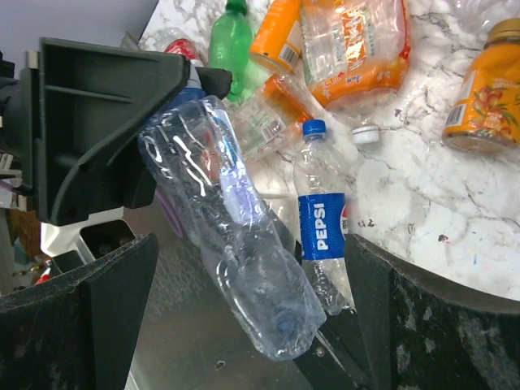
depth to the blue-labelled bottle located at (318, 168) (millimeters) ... 431
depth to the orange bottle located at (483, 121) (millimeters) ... 273
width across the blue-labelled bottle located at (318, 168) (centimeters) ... 5.6
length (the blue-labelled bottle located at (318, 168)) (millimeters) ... 238
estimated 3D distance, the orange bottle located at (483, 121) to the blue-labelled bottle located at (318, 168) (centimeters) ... 19.7
